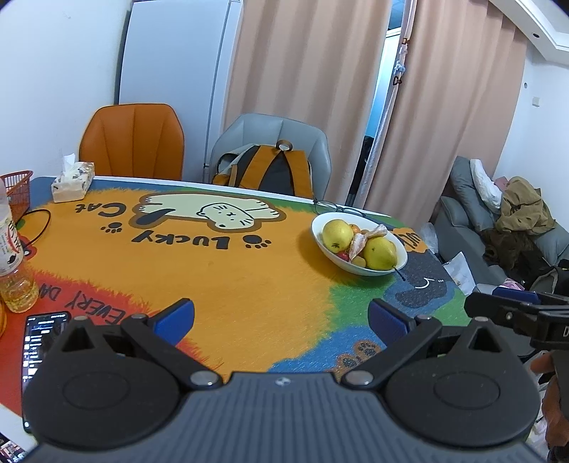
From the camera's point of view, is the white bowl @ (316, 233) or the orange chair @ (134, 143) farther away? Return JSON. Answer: {"result": "orange chair"}
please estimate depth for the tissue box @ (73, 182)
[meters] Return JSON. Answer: {"result_m": 0.459}
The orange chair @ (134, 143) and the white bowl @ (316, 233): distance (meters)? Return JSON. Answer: {"result_m": 0.958}
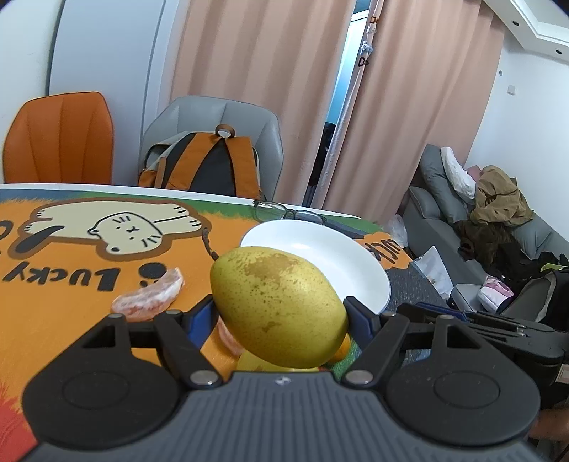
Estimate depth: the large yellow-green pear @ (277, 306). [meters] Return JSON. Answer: {"result_m": 0.113}
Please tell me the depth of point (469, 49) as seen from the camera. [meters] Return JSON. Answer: {"result_m": 1.329}
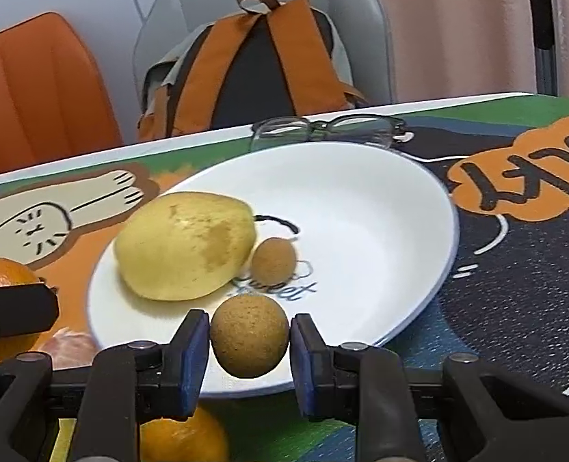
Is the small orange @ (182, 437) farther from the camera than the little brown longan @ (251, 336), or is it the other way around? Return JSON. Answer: {"result": "small orange"}
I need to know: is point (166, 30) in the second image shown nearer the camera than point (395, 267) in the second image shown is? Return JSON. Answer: {"result": false}
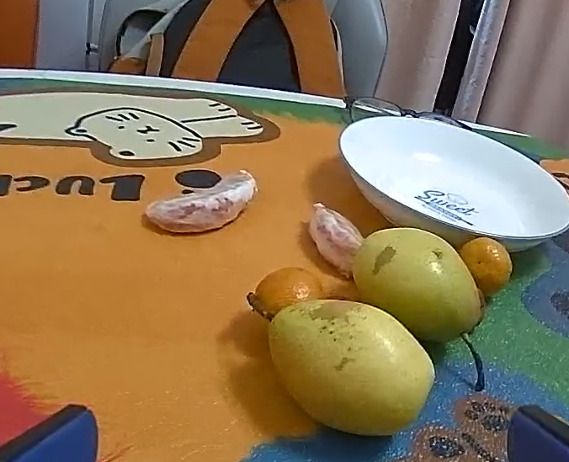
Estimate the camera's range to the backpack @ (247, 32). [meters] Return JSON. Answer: {"result_m": 0.921}
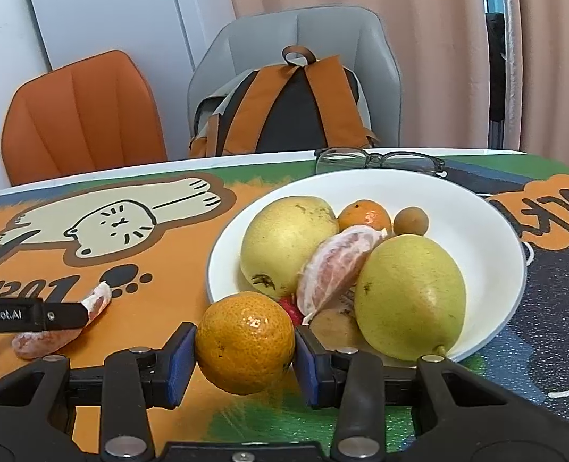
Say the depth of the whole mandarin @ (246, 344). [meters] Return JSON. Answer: {"result_m": 0.117}
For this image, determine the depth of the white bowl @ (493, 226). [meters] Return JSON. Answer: {"result_m": 0.249}
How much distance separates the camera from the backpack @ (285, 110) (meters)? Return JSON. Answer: {"result_m": 0.697}
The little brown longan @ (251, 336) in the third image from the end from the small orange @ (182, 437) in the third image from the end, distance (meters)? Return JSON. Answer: {"result_m": 0.087}
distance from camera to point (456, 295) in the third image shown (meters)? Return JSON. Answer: {"result_m": 0.259}
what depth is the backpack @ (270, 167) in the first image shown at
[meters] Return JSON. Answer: {"result_m": 0.921}
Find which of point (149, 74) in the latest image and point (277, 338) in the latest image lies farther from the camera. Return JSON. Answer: {"result": "point (149, 74) in the latest image"}
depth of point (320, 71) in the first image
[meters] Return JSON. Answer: {"result_m": 1.429}
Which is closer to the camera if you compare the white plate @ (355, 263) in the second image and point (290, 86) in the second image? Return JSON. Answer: {"result": "white plate @ (355, 263) in the second image"}
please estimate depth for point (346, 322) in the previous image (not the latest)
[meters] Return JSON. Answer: {"result_m": 0.281}
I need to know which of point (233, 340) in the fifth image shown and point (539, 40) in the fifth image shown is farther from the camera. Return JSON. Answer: {"result": "point (539, 40) in the fifth image shown"}
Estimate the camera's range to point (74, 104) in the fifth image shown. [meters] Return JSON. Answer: {"result_m": 0.980}
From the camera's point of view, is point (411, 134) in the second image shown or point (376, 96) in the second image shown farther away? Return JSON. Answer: {"result": "point (411, 134) in the second image shown"}
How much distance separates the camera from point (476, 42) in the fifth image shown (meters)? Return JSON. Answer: {"result_m": 1.239}
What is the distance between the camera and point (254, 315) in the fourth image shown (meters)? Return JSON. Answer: {"result_m": 0.364}
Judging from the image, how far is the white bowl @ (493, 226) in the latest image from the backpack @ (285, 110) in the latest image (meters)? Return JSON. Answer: {"result_m": 0.516}
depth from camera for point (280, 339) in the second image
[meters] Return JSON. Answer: {"result_m": 0.111}
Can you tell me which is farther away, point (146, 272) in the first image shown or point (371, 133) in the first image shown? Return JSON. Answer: {"result": "point (371, 133) in the first image shown"}
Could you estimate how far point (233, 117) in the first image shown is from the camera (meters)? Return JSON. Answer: {"result_m": 1.539}
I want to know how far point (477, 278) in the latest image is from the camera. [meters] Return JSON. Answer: {"result_m": 0.238}
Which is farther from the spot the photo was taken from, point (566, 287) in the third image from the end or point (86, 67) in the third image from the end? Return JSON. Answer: {"result": "point (86, 67) in the third image from the end"}
